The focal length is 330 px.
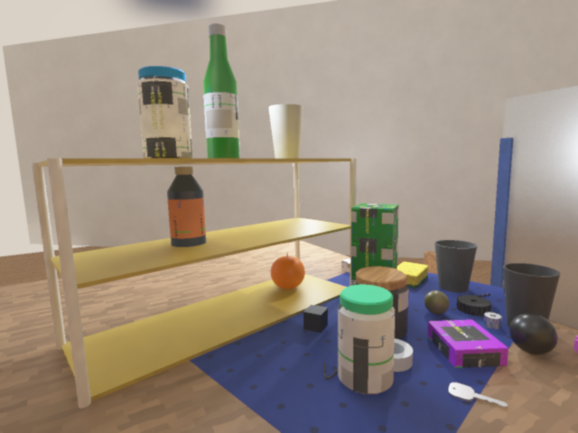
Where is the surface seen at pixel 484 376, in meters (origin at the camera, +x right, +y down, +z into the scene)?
(0.254, 0.208, 0.433)

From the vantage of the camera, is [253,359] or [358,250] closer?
[253,359]

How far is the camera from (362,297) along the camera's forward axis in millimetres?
402

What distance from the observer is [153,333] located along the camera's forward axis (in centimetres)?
55.7

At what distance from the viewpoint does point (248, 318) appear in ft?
1.976

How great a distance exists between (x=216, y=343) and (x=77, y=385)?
18.8cm

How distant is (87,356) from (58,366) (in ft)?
0.122

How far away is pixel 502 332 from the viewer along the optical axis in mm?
544

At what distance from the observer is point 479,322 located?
58.0 cm

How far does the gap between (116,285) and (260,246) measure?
469 millimetres

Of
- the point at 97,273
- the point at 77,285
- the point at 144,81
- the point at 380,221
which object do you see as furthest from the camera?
the point at 380,221

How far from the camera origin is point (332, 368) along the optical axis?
458 millimetres

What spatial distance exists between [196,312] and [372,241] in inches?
14.04

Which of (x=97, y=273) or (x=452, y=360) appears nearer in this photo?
(x=97, y=273)

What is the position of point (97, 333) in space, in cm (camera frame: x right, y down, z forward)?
(-32.4, 19.7, 56.2)

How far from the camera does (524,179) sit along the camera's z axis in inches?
79.21

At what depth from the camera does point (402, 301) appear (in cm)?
51.4
